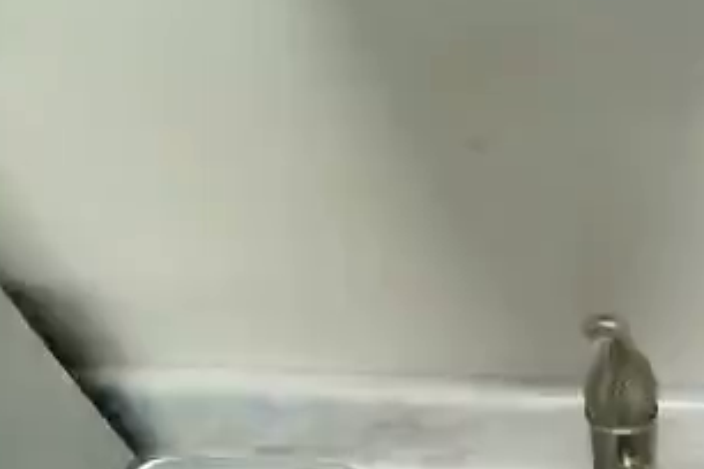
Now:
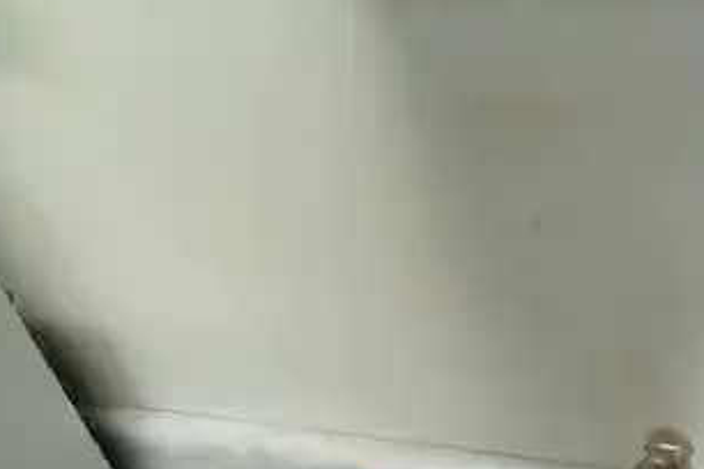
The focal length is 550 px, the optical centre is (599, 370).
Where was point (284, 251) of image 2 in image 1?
[241, 188]
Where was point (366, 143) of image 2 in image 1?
[306, 67]
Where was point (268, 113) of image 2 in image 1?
[205, 45]
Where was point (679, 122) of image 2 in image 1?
[609, 18]
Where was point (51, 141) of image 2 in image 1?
out of view
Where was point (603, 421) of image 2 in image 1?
[570, 335]
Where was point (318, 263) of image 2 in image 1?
[276, 197]
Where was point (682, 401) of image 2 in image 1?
[642, 307]
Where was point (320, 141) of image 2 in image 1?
[260, 69]
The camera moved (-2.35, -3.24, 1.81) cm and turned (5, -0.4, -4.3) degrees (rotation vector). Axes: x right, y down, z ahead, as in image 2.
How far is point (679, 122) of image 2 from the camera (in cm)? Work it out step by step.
Same point in image 1: (609, 18)
Lens distortion: small
Corrected for the turn = (609, 18) rotated by (-5, 0.4, 4.3) degrees = (636, 84)
Parallax in x = 636 - 679 = -43 px
Pixels from centre = 636 - 599 = 37 px
Depth = (focal length * move right - pixels from centre * move ahead) / parallax = (550 * (-2.35) - 37 * 1.81) / (-43) = (-1292.5 - 66.97) / (-43) = -1359.47 / (-43) = 31.6 cm
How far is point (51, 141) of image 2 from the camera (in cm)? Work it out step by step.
Same point in image 1: out of view, so can't triangulate
Depth: about 38.9 cm
